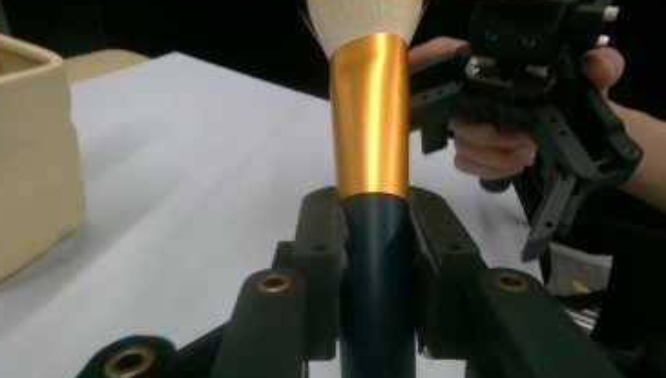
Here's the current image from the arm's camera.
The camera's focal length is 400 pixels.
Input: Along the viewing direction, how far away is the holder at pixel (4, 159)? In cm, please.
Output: 18.2
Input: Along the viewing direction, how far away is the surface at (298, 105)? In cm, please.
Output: 51.2
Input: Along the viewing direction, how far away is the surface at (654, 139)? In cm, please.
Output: 30.7
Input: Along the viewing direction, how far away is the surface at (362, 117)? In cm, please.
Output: 8.7
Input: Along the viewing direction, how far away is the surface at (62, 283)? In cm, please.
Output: 21.8
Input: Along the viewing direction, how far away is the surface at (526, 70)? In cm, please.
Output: 21.5
